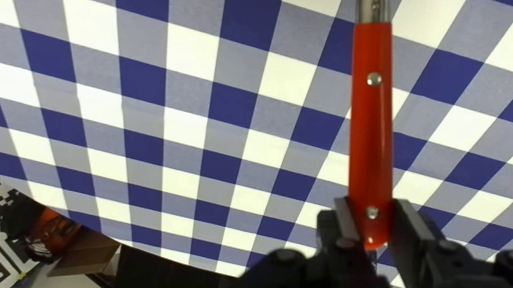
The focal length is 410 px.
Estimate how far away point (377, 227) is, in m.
0.161
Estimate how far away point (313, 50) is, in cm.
32.3
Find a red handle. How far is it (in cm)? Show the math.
Pixel: (370, 142)
Edge pixels: (350, 135), (391, 135)
Apparent span = 391 − 350 = 41 px
Real span ≈ 1.6 cm
Distance from the camera = focal length × real span ÷ apparent span = 410 × 1.6 ÷ 41 = 16.0 cm
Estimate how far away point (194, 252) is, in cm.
58.0
